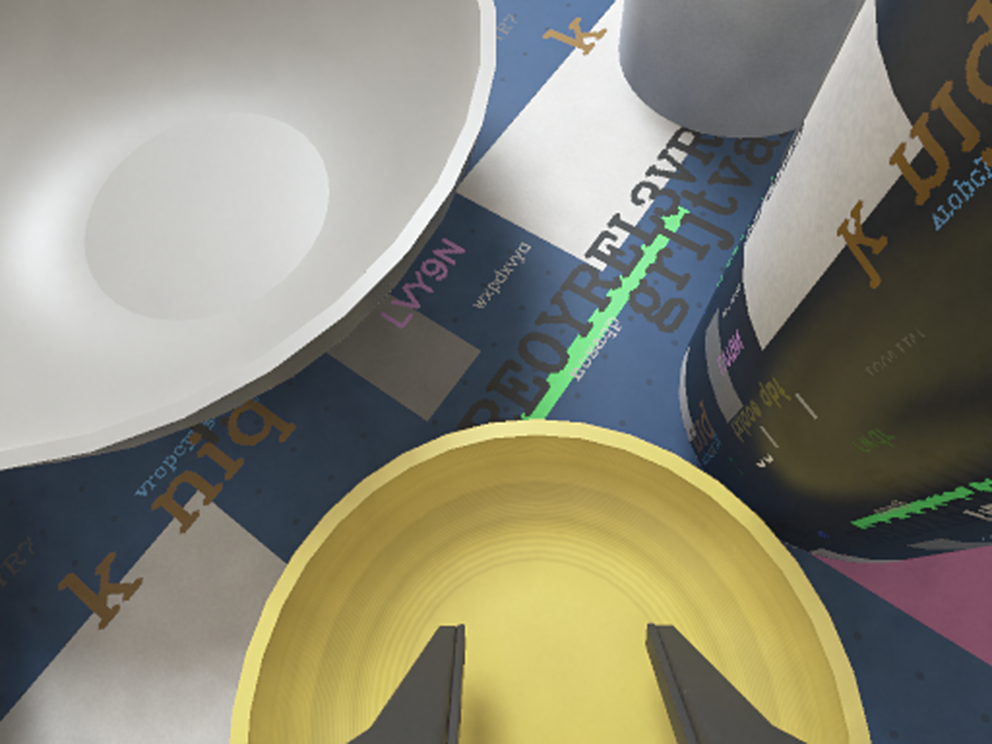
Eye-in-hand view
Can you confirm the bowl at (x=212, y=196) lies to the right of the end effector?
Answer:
no
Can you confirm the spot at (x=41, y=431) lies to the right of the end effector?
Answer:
no
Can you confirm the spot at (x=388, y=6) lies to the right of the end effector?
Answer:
no
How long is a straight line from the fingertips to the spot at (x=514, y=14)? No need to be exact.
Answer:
around 18 centimeters
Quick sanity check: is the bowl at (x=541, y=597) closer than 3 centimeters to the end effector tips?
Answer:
yes
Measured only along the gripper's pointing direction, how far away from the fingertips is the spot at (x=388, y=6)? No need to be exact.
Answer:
around 9 centimeters
